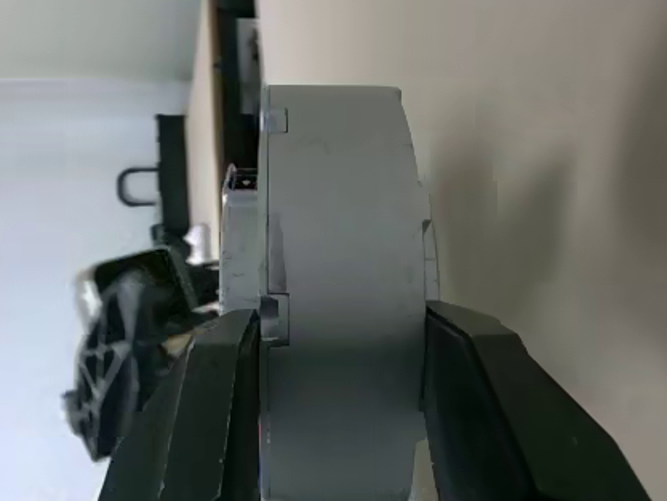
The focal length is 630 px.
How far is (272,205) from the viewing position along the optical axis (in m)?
0.098

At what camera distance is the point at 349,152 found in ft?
0.348

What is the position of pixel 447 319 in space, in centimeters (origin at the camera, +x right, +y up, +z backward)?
(1.5, -1.0, -8.9)

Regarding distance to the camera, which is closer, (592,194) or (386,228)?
(386,228)

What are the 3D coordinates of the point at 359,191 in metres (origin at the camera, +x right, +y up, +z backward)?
(0.004, 0.009, -0.102)

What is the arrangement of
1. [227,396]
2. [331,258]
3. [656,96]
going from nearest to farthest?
[227,396], [331,258], [656,96]

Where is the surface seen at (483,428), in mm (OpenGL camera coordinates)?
(17, -20, -73)

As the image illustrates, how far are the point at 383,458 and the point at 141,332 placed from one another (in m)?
0.145

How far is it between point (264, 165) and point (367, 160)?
0.017 meters

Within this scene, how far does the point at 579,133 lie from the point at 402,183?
9.9 cm

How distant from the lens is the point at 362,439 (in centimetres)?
9.9

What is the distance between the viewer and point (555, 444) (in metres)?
0.067

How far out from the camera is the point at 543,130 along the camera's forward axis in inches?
7.80

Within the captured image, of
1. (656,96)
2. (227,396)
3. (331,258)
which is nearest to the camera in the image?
(227,396)

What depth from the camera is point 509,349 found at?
0.081m

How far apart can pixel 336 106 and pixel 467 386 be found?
58 millimetres

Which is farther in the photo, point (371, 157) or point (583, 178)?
point (583, 178)

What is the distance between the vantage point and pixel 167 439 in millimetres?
64

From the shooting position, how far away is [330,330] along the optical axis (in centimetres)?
9.3

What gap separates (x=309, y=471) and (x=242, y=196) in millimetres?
48

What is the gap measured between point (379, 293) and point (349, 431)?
23 millimetres

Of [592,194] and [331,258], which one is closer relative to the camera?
[331,258]

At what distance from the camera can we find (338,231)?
3.85 inches
